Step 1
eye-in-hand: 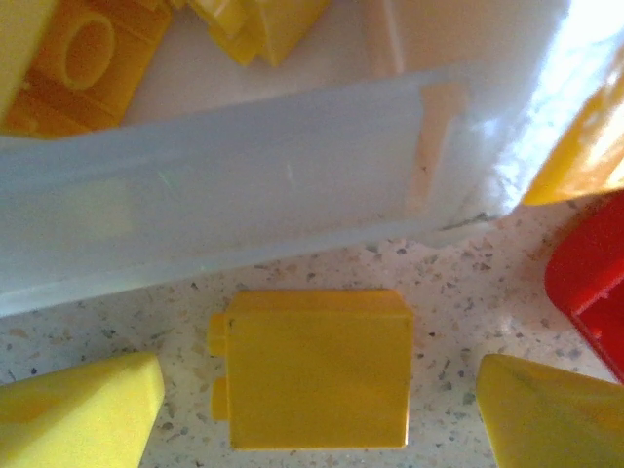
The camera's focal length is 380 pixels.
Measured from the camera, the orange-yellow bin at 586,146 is 4.4 cm away.
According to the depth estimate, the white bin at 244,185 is 4.4 cm from the camera.
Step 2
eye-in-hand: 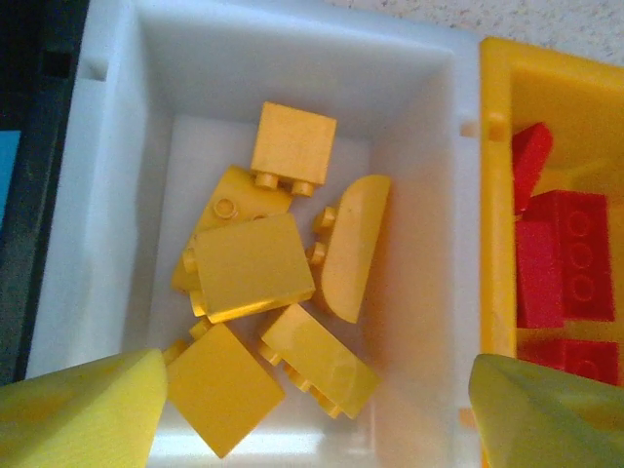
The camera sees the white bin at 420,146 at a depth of 13.9 cm.
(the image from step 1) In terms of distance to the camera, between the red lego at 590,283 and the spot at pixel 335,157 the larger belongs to the red lego at 590,283.
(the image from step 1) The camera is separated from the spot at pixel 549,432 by 6.6 cm.
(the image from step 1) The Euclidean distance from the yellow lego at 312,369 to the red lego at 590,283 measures 5.8 cm.
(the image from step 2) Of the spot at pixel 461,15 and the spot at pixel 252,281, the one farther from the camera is the spot at pixel 461,15.
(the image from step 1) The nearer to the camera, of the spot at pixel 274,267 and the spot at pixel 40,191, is the spot at pixel 40,191.
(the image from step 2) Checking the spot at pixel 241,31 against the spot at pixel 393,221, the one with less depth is the spot at pixel 241,31.
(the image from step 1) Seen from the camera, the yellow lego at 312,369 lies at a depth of 7.7 cm.
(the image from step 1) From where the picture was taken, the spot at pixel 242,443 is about 8.0 cm away.
